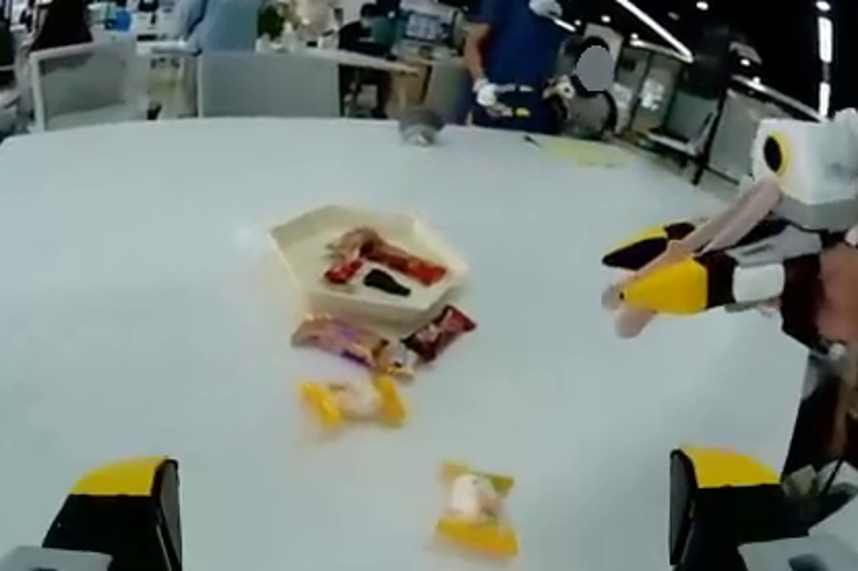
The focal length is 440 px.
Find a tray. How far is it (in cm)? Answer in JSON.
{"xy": [302, 238], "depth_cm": 49.2}
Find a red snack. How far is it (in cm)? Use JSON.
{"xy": [435, 334], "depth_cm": 40.1}
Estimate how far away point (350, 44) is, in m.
3.732
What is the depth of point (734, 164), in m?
4.599
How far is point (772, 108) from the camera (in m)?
4.176
